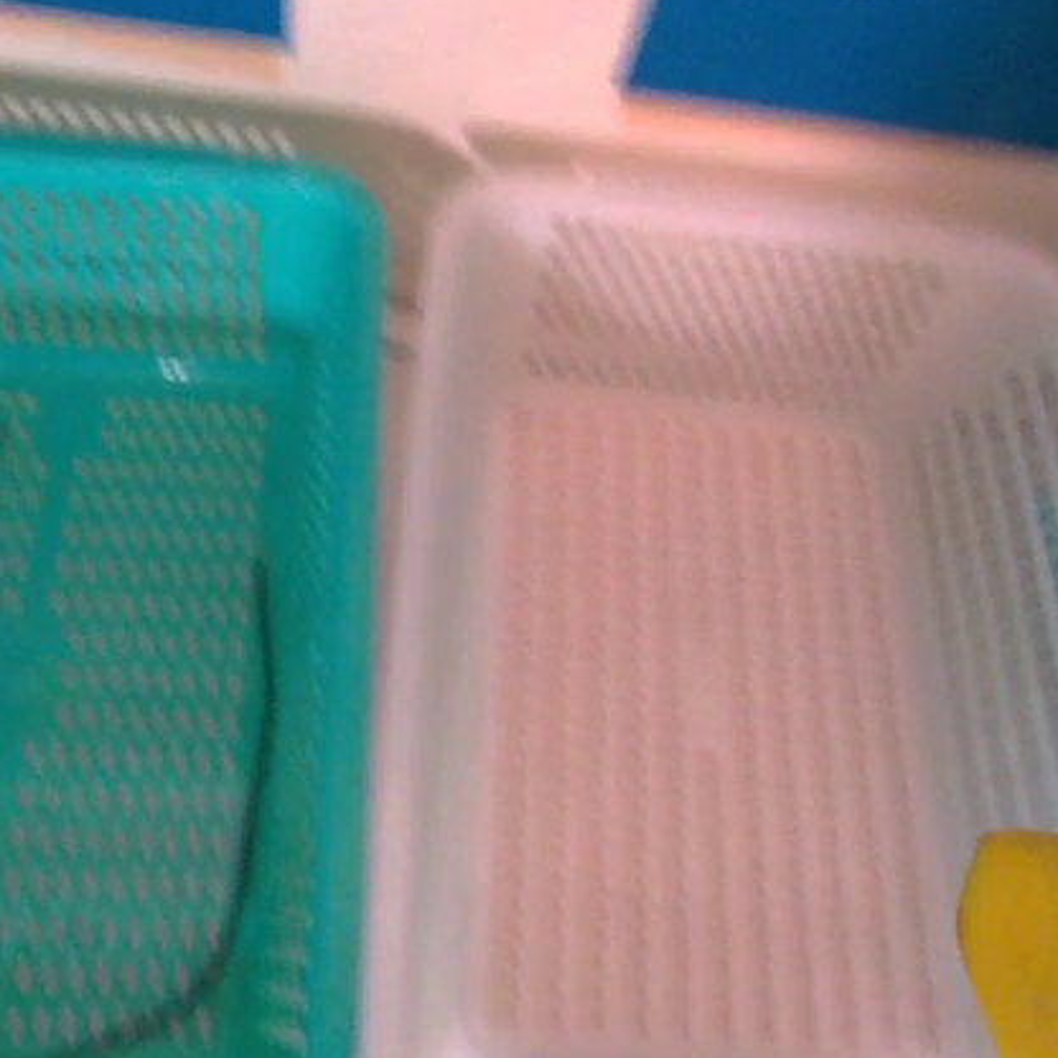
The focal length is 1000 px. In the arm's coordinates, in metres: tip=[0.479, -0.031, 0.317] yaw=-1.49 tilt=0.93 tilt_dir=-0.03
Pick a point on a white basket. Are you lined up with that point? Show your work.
White basket: at (784, 598)
Where the gripper would land, going straight down: (366, 980)
Gap right in the image: about 0.181 m
Gap up in the image: about 0.154 m
Image right, in the arm's axes = (cos(yaw), sin(yaw)) = (cos(-1.49), sin(-1.49)) = (0.081, -0.997)
Image up, in the arm's axes = (-sin(yaw), cos(yaw)) = (0.997, 0.081)
Move = gap right * image right + gap up * image up = 0.181 * (0.081, -0.997) + 0.154 * (0.997, 0.081) = (0.168, -0.168) m
New position = tip + move = (0.479, -0.031) + (0.168, -0.168) = (0.647, -0.199) m
Length of the move = sqrt(0.168^2 + (-0.168)^2) = 0.238 m
Lined up (within 0.02 m)? 0.238 >= 0.02, so no
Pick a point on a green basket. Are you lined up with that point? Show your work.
Green basket: at (8, 438)
Where the gripper would land, going straight down: (366, 980)
Gap right in the image: about -0.151 m
Gap up in the image: about 0.212 m
Image right, in the arm's axes = (cos(yaw), sin(yaw)) = (cos(-1.49), sin(-1.49)) = (0.081, -0.997)
Image up, in the arm's axes = (-sin(yaw), cos(yaw)) = (0.997, 0.081)
Move = gap right * image right + gap up * image up = -0.151 * (0.081, -0.997) + 0.212 * (0.997, 0.081) = (0.199, 0.168) m
New position = tip + move = (0.479, -0.031) + (0.199, 0.168) = (0.678, 0.137) m
Length of the move = sqrt(0.199^2 + 0.168^2) = 0.260 m
Lined up (within 0.02 m)? 0.260 >= 0.02, so no
